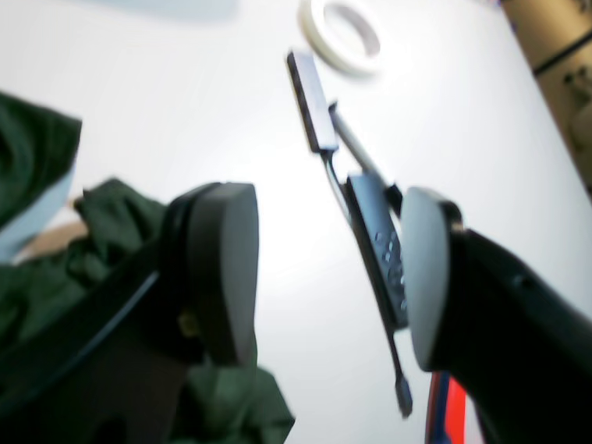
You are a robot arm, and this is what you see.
Operator: How far is point (83,108) from me, looking through this camera (cm)? Format: JSON
Robot: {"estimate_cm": 31.7}
Operator: I want to know how far point (499,5) is from point (162,104). Measure in cm. Format: JSON
Robot: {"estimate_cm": 77.4}
Operator: what is distance between point (509,241) and point (83,108)
Measure in cm. Format: JSON
Robot: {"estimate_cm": 47.9}
